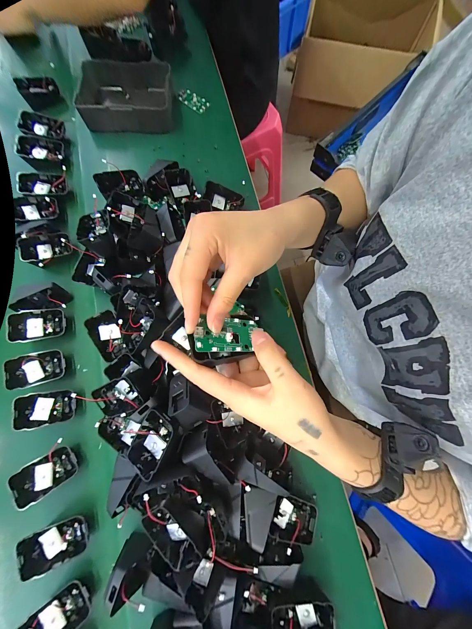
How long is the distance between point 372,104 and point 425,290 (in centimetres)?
82.0

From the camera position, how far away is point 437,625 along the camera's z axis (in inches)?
15.39

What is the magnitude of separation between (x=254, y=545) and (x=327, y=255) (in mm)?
330

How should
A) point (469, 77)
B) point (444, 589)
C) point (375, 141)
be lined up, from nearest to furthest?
point (469, 77), point (375, 141), point (444, 589)

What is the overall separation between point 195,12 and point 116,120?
393mm

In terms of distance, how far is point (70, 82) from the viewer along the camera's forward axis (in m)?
0.49

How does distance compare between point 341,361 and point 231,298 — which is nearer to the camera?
point 231,298

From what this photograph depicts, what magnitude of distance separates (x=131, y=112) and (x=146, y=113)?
29mm

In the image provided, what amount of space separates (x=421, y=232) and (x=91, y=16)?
0.79m

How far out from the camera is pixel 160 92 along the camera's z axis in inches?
19.58

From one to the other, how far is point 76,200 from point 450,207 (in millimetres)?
543

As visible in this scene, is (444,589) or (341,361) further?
(444,589)

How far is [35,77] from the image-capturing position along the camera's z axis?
47.2 centimetres

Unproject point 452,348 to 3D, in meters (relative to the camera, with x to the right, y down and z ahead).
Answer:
(0.167, 0.026, 0.189)

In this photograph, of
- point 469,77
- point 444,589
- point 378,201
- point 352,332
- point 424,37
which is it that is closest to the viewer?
point 469,77

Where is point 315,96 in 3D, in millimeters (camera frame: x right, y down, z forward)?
(377, -1027, 1150)

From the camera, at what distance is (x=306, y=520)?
31.2 centimetres

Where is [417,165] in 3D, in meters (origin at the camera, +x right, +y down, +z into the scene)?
(0.159, -0.131, 0.215)

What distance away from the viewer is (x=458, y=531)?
9.28 inches

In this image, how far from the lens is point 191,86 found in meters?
0.49

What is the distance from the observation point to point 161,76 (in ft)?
1.54

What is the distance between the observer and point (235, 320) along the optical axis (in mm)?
222

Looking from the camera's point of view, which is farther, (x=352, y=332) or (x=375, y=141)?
(x=352, y=332)
